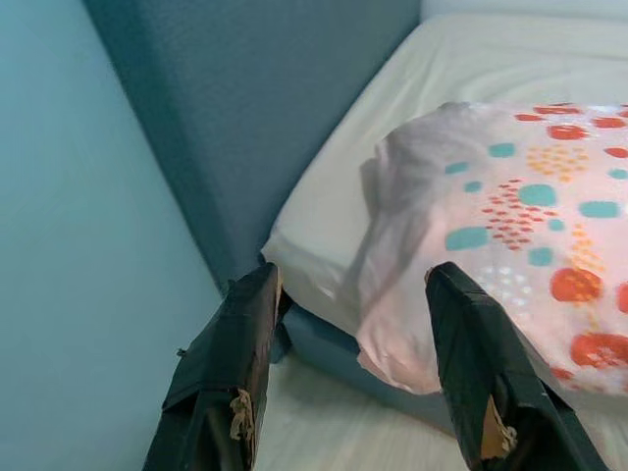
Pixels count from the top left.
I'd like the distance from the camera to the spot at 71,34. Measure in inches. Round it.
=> 16 in.
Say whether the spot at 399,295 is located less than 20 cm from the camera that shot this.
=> No.
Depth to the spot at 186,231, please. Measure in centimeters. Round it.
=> 62 cm.
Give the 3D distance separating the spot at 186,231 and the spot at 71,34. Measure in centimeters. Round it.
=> 30 cm.
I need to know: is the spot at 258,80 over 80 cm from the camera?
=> No.
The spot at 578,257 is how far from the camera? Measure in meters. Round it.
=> 0.33 m.
